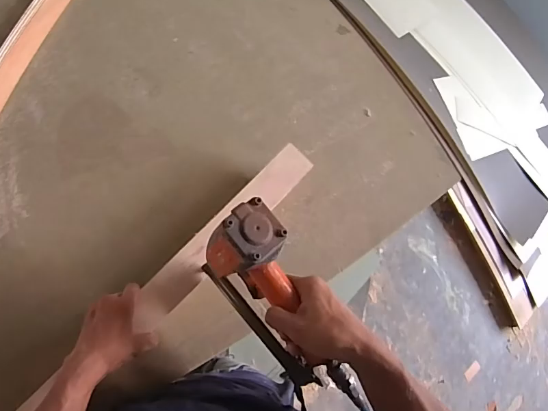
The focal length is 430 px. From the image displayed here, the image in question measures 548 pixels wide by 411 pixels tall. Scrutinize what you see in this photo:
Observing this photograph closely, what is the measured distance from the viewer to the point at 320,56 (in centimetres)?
77.2

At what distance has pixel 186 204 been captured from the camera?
0.644 m

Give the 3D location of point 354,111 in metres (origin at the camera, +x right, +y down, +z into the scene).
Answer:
(0.152, -0.171, 0.758)

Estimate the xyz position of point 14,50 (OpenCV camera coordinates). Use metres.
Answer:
(-0.432, -0.276, 0.592)

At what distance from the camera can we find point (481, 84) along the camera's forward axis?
5.955 ft

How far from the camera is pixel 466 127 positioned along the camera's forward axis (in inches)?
68.12

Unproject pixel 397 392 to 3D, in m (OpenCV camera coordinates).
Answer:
(0.136, 0.191, 0.402)

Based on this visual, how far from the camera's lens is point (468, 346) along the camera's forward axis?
1.537 m

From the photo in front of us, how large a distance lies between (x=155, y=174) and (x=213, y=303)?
0.218 meters

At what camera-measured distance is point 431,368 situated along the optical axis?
148.3 cm

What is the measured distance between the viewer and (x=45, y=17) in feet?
2.071

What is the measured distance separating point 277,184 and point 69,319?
373 millimetres

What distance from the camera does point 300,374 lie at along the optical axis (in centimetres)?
52.2

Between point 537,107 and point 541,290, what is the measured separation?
3.023ft

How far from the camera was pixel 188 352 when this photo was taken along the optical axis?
589mm
